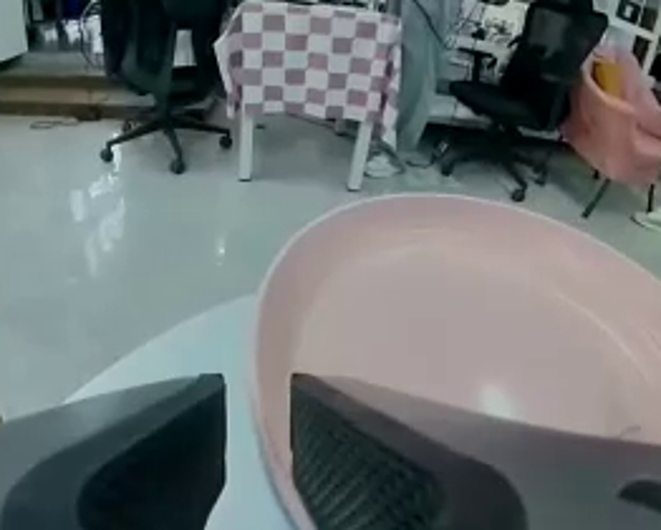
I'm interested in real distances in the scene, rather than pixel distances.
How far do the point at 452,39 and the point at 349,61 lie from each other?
1.692 feet

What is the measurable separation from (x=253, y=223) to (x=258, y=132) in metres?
0.898

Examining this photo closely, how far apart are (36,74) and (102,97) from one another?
0.641m

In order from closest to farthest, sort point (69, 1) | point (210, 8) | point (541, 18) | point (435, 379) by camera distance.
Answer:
point (435, 379) < point (210, 8) < point (541, 18) < point (69, 1)

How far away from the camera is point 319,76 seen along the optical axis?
52.07 inches

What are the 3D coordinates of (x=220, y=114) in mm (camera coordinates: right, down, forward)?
(-637, -886, 2070)

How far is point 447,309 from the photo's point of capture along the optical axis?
0.633 feet

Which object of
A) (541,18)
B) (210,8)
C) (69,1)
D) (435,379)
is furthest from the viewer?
(69,1)

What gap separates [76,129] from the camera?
1.732 metres

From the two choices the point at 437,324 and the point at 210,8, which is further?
the point at 210,8

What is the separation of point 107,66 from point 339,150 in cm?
124.9

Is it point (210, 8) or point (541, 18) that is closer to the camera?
point (210, 8)

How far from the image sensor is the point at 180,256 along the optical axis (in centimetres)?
118.4

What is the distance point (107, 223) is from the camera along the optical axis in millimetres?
1223

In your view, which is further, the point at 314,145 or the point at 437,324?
the point at 314,145

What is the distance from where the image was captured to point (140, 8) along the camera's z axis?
1089mm

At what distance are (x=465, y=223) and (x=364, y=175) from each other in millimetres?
1662

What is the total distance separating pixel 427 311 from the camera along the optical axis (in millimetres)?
190

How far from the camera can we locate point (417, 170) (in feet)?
6.405

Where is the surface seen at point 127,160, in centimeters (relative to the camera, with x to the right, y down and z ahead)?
(-95.2, -47.6, 157.9)

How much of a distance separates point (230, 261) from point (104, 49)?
1.036m

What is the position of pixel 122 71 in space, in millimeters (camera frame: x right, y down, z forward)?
(-832, -773, 1260)

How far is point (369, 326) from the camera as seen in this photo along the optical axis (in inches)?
6.91
